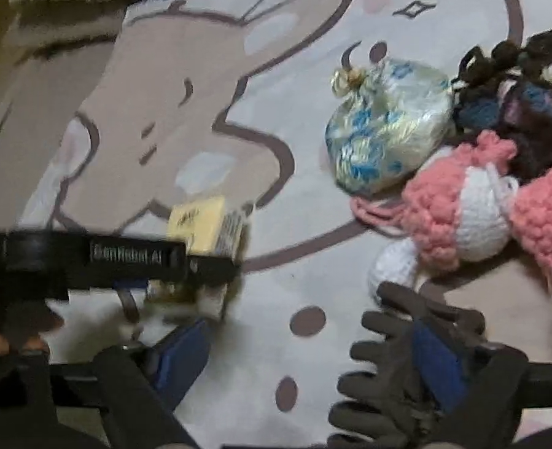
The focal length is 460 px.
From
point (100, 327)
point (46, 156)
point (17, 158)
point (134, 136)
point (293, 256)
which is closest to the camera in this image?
point (293, 256)

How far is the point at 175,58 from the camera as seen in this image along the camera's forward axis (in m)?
0.515

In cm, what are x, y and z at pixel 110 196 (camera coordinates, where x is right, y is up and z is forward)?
(-16.5, 2.7, 43.5)

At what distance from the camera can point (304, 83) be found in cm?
36.8

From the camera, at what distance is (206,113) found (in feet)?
1.387

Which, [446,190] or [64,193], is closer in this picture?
[446,190]

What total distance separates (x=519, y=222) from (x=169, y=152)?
0.322 meters

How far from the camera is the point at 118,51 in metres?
0.557

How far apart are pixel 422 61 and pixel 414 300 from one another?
0.628ft

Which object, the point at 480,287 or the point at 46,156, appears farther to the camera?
the point at 46,156

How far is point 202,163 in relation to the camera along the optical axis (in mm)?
384

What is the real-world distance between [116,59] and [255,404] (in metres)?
0.481

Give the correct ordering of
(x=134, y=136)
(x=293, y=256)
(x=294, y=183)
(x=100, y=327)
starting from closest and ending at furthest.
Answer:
1. (x=293, y=256)
2. (x=294, y=183)
3. (x=100, y=327)
4. (x=134, y=136)

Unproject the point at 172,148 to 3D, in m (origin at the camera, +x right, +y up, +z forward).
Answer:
(-0.098, 0.070, 0.421)

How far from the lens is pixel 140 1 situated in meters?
0.641

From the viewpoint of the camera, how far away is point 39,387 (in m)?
0.072

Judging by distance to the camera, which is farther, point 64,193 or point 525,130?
point 64,193

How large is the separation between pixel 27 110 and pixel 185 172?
52.0 cm

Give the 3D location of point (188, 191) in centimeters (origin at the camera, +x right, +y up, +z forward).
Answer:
(-7.3, 2.7, 37.3)

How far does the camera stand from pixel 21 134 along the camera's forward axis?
0.677 metres

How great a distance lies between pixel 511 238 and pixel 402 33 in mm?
210

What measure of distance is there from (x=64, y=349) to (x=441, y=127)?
338 millimetres

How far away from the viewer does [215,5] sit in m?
0.516
